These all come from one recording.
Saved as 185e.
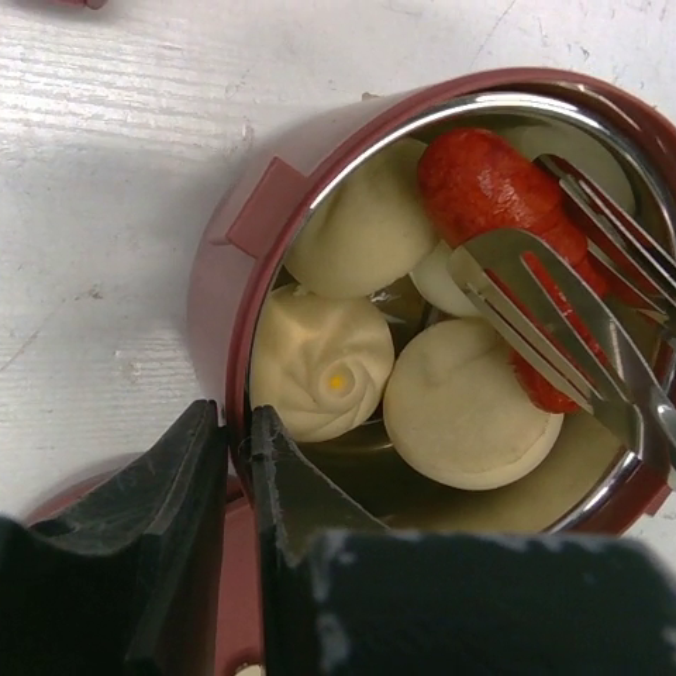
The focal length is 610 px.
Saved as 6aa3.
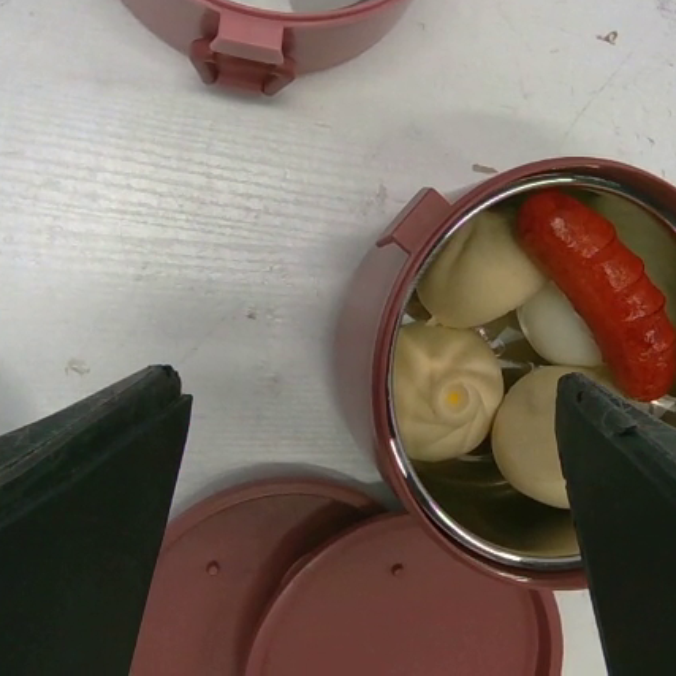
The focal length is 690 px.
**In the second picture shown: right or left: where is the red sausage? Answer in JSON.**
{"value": "right"}

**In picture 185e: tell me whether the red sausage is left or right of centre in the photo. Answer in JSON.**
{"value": "right"}

